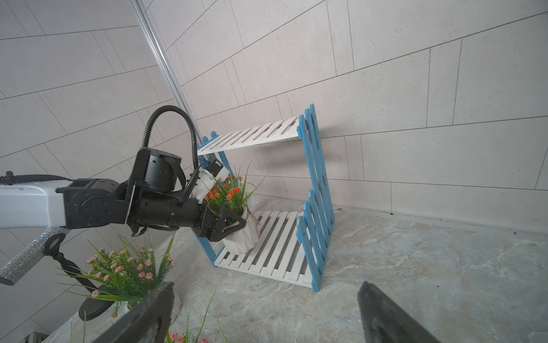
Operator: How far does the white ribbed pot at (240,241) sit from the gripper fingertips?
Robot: 406 mm
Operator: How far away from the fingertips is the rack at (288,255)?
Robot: 412 mm
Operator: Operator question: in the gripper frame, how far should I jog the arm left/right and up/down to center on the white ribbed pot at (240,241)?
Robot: 67 mm to the left / 255 mm down
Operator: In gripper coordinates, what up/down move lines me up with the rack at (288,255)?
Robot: 285 mm down
